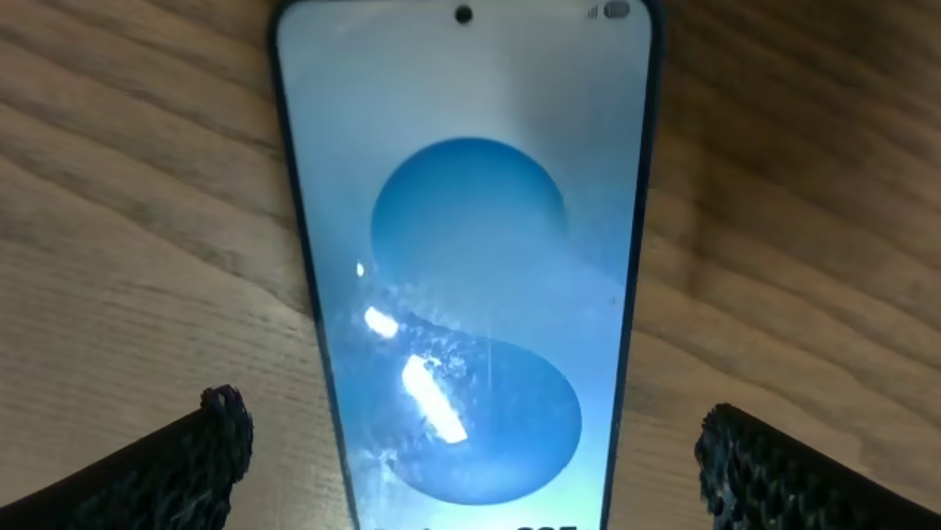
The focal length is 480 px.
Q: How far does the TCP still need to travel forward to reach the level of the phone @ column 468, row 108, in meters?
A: ~0.025 meters.
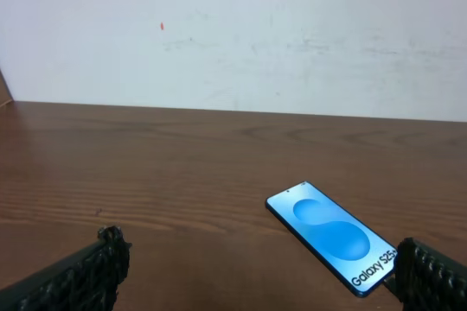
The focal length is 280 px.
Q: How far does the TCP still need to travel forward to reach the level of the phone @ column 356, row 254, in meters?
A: ~0.145 meters.
